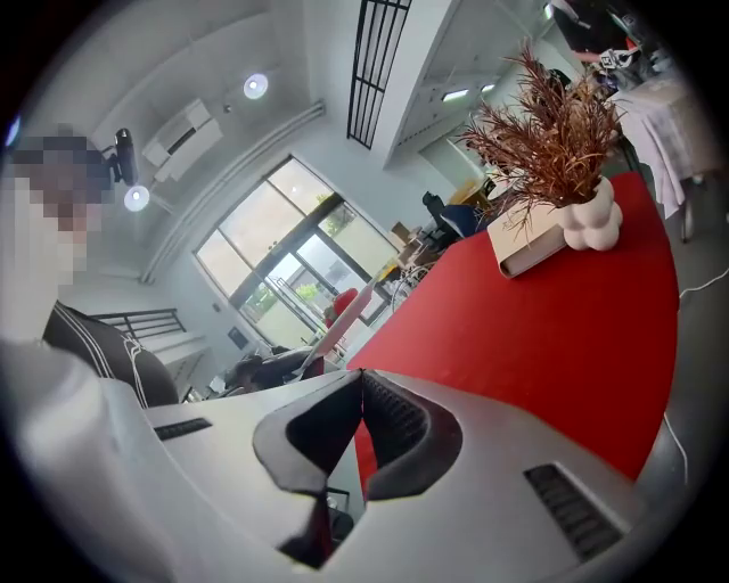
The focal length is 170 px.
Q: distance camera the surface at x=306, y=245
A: roughly 355.1cm
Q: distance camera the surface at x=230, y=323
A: roughly 293.9cm
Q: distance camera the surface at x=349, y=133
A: roughly 333.8cm
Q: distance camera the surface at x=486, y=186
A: roughly 314.5cm
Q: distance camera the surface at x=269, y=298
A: roughly 338.4cm
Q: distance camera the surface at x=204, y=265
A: roughly 315.8cm
